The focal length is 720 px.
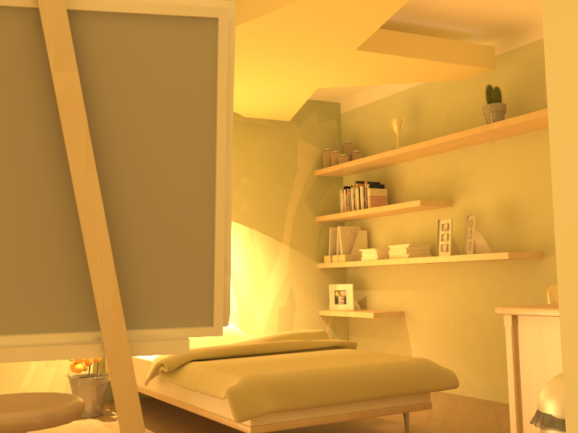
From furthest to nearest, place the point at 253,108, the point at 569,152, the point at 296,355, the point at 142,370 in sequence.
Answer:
the point at 253,108, the point at 142,370, the point at 296,355, the point at 569,152

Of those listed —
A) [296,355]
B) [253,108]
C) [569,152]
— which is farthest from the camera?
[253,108]

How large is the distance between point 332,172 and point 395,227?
2.48 ft

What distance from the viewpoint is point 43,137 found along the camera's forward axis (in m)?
1.42

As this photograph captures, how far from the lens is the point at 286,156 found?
6.08 meters

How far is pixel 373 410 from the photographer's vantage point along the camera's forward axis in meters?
3.48

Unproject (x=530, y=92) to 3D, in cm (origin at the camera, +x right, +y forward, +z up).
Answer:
(152, 463, 78)

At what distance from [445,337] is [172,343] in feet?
13.2

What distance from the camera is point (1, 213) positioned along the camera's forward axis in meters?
1.42

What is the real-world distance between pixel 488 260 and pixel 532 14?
151 centimetres

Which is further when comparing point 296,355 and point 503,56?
point 503,56

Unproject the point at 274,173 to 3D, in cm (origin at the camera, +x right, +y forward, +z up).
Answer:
(-12, 601, 36)

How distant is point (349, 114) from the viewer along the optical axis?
6.29m

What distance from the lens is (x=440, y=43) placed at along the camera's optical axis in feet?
14.7

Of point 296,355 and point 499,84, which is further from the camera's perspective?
point 499,84

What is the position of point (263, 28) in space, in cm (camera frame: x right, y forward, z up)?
(-13, 374, 98)

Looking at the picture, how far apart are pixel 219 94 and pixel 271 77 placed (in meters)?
3.22

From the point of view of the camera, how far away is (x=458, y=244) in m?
5.14

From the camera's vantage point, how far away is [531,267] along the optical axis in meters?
4.59

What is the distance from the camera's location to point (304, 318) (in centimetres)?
603

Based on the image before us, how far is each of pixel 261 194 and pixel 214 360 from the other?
2343 millimetres

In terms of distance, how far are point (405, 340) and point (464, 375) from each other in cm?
65

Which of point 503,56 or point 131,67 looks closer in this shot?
point 131,67
